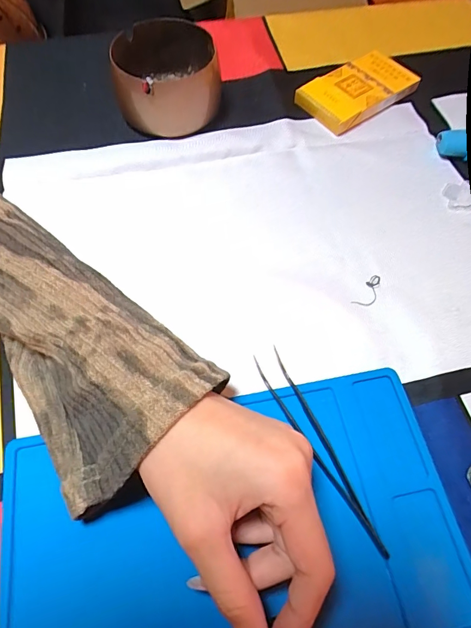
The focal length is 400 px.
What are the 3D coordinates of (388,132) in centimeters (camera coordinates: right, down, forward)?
(13.1, -15.6, 34.1)

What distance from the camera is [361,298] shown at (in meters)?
0.27

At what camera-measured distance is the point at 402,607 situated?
0.19m

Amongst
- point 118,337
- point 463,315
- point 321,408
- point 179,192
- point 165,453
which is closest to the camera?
point 165,453

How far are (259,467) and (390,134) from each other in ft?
1.00

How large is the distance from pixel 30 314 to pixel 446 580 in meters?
0.25

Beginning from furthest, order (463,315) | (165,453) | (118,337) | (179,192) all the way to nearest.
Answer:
1. (179,192)
2. (463,315)
3. (118,337)
4. (165,453)

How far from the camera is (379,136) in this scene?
33.8cm

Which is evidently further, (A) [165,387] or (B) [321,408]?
(B) [321,408]

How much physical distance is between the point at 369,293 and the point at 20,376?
223 mm

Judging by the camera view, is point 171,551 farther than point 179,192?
No

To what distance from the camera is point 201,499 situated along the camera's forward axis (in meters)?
0.16

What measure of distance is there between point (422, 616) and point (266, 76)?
41.3cm

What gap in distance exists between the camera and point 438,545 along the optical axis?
0.20 metres

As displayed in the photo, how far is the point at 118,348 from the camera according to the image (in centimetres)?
19.0

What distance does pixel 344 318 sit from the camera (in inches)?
10.23

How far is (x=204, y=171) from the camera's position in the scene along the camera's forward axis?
0.32 meters

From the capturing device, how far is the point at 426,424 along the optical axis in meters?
0.23

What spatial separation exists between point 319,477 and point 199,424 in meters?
0.08

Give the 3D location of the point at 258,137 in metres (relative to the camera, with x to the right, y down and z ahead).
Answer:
(0.019, -0.149, 0.334)

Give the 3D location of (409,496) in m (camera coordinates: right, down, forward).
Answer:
(0.093, 0.097, 0.212)

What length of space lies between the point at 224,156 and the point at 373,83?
0.495 feet

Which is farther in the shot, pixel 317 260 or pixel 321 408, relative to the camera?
pixel 317 260
